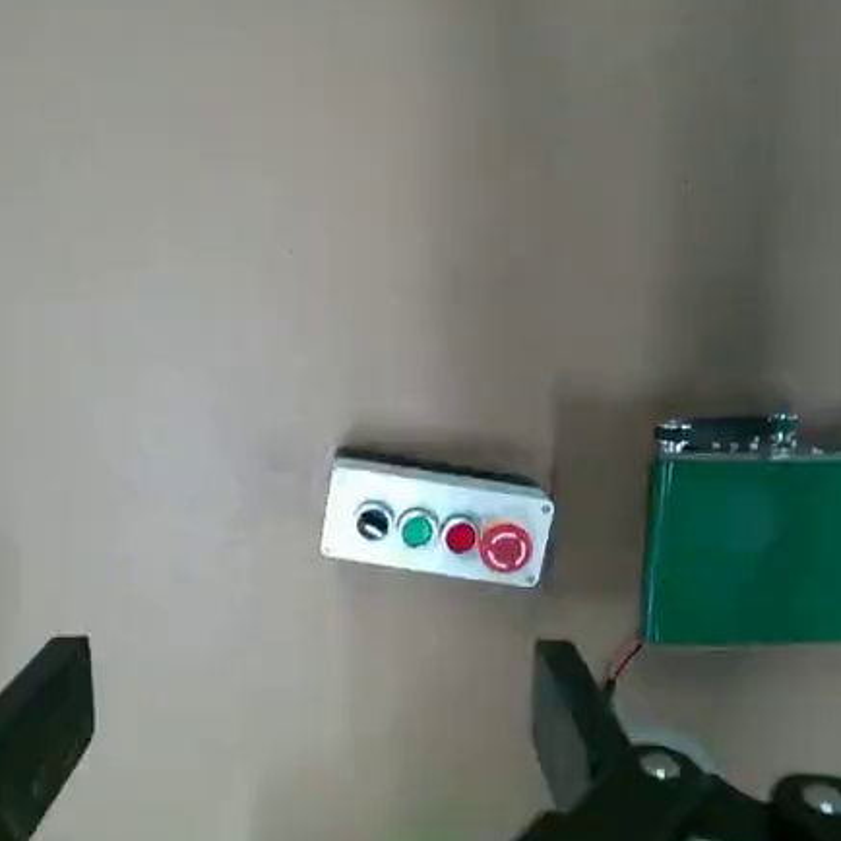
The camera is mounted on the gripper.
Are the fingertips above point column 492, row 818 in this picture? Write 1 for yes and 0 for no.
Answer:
1.
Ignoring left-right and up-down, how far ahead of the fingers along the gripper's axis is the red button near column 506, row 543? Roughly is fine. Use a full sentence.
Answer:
Depth-wise, along the approach, the red button near column 506, row 543 lies in front of the fingers by 39cm.
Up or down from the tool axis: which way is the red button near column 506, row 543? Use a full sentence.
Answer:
In the end effector's frame, the vertical direction toward the red button near column 506, row 543 is down.
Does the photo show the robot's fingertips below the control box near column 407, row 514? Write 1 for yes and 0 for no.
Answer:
1.
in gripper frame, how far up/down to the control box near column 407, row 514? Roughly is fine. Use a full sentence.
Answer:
The TCP, moving up or down in the tool frame to center on the control box near column 407, row 514, needs to go 8cm down.
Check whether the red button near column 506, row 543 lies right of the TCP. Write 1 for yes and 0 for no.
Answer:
1
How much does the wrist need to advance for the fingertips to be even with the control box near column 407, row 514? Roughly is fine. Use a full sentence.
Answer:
In the gripper's forward direction, the gap from the tips to the control box near column 407, row 514 measures 40cm.
